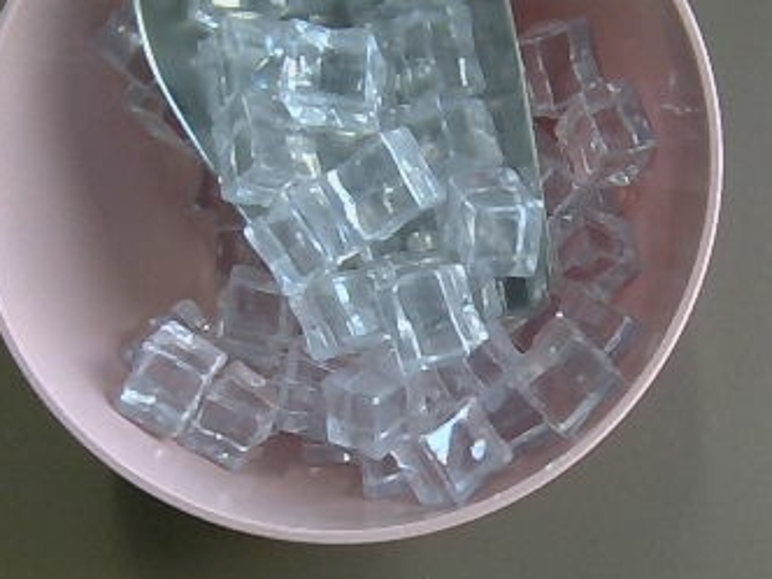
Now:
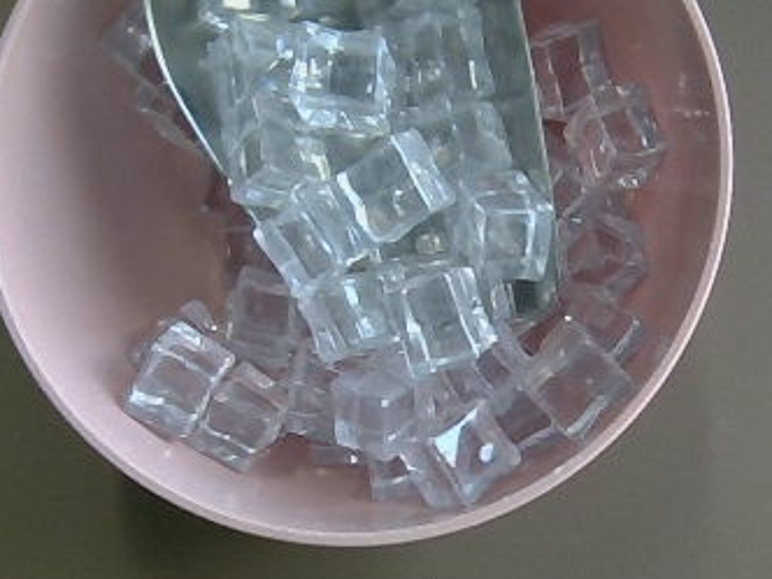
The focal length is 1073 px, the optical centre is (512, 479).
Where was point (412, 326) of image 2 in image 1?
[403, 324]
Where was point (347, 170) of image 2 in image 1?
[338, 168]
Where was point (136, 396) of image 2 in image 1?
[127, 395]
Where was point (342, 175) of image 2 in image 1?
[333, 173]
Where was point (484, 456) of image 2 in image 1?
[476, 454]
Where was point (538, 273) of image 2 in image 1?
[529, 270]
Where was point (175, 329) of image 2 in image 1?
[167, 328]
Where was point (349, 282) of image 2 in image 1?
[340, 280]
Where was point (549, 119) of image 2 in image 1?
[540, 116]
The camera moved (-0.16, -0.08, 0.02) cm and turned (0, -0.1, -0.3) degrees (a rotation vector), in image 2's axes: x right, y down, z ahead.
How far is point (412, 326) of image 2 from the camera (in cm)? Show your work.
Same point in image 1: (403, 324)
Lens distortion: small
Corrected for the turn = (403, 324) rotated by (0, 0.1, 0.3) degrees = (406, 323)
Disparity in x = 406 - 412 = -6 px, too small to triangulate
Depth ≈ 29.3 cm
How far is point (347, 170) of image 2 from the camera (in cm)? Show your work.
Same point in image 1: (338, 168)
Lens distortion: small
Corrected for the turn = (338, 168) rotated by (0, 0.1, 0.3) degrees = (342, 167)
Disparity in x = 342 - 347 = -5 px, too small to triangulate
Depth ≈ 28.8 cm
